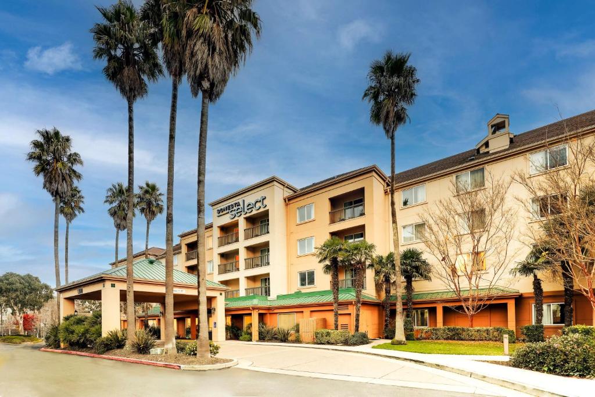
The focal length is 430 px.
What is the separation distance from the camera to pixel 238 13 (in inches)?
841

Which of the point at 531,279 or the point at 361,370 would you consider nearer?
the point at 361,370

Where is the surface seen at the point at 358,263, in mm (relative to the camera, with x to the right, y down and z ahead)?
(4051, 4262, 28359)

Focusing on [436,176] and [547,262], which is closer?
[547,262]

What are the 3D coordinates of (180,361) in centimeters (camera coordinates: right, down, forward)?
(-508, 706, 1862)

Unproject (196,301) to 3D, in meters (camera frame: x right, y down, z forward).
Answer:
(-8.74, 8.92, 37.22)

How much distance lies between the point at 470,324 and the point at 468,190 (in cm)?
936

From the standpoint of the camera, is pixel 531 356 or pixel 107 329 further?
pixel 107 329

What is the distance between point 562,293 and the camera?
2598 cm

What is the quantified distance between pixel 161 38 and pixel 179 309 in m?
25.4

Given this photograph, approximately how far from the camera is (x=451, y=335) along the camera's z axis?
2702 cm

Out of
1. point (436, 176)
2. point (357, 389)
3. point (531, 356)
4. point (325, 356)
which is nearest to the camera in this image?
point (357, 389)

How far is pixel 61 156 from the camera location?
4066cm

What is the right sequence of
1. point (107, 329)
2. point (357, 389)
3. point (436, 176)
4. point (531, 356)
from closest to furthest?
1. point (357, 389)
2. point (531, 356)
3. point (107, 329)
4. point (436, 176)

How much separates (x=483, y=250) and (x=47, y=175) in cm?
3827

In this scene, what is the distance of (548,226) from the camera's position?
19.5 m

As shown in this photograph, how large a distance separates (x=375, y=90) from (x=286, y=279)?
19494 mm

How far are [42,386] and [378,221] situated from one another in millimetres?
25820

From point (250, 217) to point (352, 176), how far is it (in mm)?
12894

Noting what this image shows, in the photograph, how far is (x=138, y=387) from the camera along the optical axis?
12.7 meters

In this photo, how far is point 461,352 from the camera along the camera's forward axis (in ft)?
67.3

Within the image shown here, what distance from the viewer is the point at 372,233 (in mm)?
33750

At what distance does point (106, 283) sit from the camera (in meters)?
26.6
